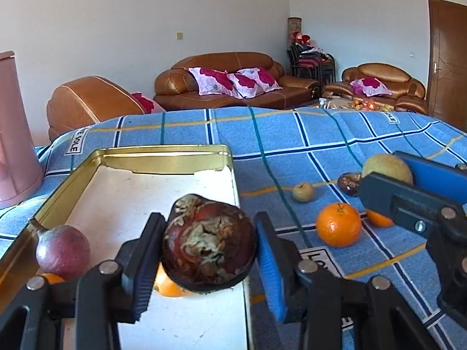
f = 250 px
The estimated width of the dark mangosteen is 3.9 cm.
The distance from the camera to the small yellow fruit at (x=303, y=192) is 28.6 cm.
